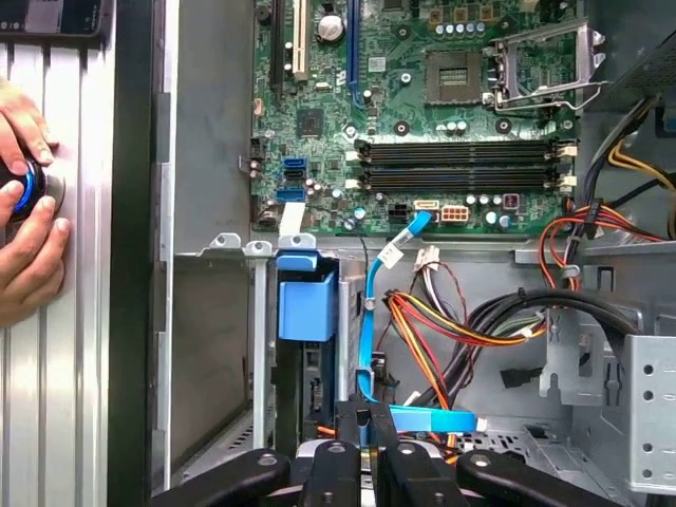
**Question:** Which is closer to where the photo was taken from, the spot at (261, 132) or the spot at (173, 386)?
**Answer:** the spot at (173, 386)

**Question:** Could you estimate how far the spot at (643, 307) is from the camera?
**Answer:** roughly 21.2 centimeters

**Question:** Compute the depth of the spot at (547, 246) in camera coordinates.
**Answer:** roughly 30.1 centimeters

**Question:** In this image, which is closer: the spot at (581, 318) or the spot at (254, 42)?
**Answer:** the spot at (581, 318)

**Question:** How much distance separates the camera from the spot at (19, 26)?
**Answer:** roughly 38.8 centimeters

